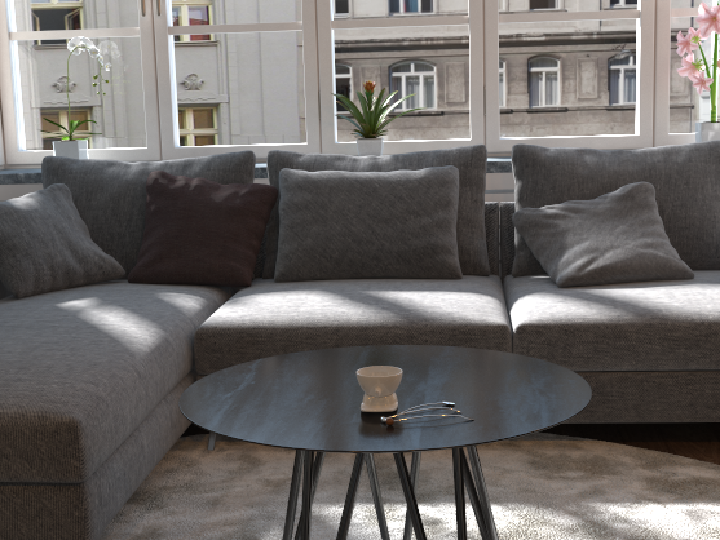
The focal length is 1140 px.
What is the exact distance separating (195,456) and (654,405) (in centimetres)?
138

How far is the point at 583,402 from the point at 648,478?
1035 millimetres

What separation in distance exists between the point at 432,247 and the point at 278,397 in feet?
5.66

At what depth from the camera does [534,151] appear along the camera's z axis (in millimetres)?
4188

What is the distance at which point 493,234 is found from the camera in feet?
14.0

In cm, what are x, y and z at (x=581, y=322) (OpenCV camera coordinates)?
(65, 15, 335)

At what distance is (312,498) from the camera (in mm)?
2300

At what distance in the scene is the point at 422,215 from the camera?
4.02 metres

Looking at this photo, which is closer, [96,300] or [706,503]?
[706,503]

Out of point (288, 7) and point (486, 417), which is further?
point (288, 7)

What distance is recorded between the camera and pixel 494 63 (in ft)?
15.5

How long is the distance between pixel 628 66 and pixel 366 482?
5519 centimetres

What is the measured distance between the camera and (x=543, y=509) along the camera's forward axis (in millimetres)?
2925

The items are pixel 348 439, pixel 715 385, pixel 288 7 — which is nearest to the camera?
pixel 348 439

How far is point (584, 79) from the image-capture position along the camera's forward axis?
56.6 metres

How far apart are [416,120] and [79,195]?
56046mm

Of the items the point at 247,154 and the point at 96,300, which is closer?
the point at 96,300

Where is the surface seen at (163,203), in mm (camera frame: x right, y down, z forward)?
(-711, -240, 4148)

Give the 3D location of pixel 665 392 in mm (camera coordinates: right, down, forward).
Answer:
(891, 357, 3327)

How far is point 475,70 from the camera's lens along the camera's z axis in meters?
4.73

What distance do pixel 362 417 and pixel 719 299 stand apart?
67.7 inches

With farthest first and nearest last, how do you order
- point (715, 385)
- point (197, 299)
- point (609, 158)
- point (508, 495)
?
point (609, 158), point (197, 299), point (715, 385), point (508, 495)

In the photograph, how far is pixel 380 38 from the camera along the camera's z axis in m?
59.8
